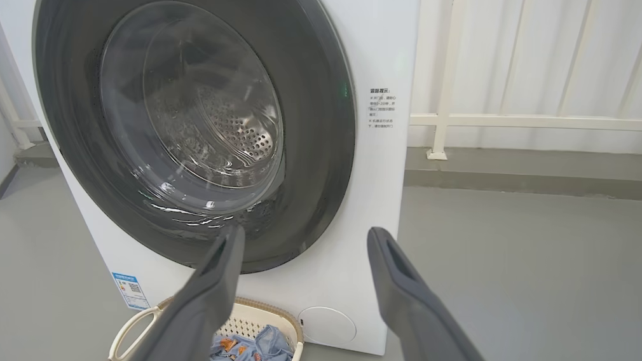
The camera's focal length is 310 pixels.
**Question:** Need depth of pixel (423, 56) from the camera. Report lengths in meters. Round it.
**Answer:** 1.13 meters.

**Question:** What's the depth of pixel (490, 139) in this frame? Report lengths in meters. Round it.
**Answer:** 1.30 meters.

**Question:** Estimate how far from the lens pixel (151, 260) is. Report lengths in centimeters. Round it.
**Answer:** 58 centimeters.

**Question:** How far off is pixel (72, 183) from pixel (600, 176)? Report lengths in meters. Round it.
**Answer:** 1.50 meters.

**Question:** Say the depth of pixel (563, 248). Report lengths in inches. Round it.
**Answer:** 34 inches.

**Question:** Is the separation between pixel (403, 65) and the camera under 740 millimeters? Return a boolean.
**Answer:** True

